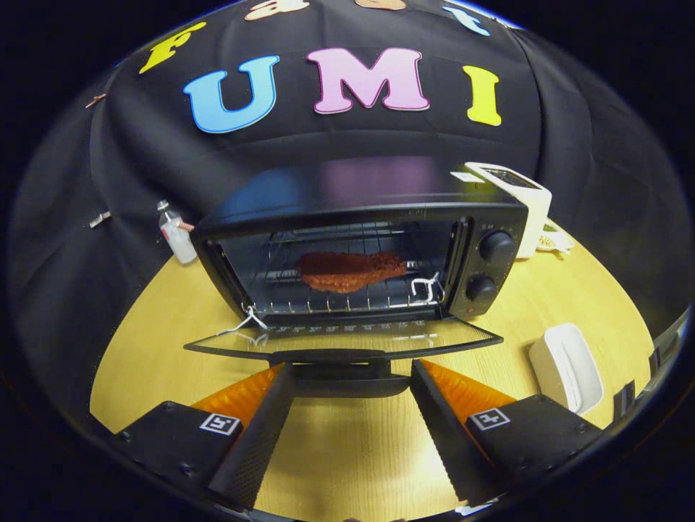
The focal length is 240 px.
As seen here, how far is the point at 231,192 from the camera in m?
0.692

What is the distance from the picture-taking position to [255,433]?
62 millimetres

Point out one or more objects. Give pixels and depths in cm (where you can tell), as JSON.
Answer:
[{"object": "toaster oven", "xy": [363, 246]}, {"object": "white tray", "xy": [565, 366]}, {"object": "door handle", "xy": [352, 383]}, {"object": "white appliance", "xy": [538, 214], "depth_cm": 31.0}, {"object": "wire rack", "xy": [326, 290]}, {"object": "small bottle", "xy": [176, 235], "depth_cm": 44.8}]

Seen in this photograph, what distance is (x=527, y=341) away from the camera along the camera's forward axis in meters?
0.237

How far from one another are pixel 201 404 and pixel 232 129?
2.580 feet

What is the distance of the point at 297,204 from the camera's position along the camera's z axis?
0.667 feet

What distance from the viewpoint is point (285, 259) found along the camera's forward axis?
371 mm

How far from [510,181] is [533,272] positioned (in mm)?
200

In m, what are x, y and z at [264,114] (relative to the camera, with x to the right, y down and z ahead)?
(-0.249, -0.509, 0.554)

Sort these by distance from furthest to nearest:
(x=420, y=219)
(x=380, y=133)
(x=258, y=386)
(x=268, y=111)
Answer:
1. (x=380, y=133)
2. (x=268, y=111)
3. (x=420, y=219)
4. (x=258, y=386)

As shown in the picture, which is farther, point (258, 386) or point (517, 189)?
point (517, 189)

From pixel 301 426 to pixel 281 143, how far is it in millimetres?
768

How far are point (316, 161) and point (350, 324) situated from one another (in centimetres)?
59.7

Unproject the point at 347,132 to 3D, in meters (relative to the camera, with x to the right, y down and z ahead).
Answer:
(-0.002, -0.453, 0.628)

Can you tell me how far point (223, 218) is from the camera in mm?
199

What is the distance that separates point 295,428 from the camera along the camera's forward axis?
0.191 meters

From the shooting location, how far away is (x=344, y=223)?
187mm

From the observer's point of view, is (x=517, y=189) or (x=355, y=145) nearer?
(x=517, y=189)
